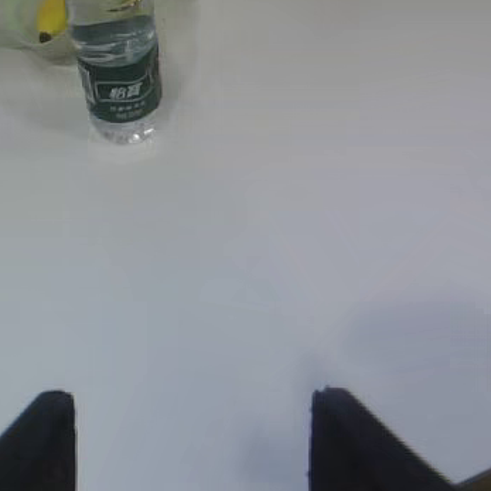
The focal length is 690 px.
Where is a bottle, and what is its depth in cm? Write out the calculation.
Location: (111, 6)
Edge pixels: (75, 45), (156, 33)
Apparent size = √((156 - 75)² + (45 - 33)²) = 82 px
Physical size ≈ 5.6 cm
Distance = focal length · physical size / apparent size = 690 · 5.6 / 82 = 47.1 cm
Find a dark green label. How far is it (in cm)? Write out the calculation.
Location: (123, 94)
Edge pixels: (85, 94), (161, 80)
Apparent size = √((161 - 85)² + (94 - 80)²) = 77 px
Physical size ≈ 5.6 cm
Distance = focal length · physical size / apparent size = 690 · 5.6 / 77 = 50.2 cm
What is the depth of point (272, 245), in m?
0.485
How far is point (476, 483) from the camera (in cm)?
39.6
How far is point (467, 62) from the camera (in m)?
0.572
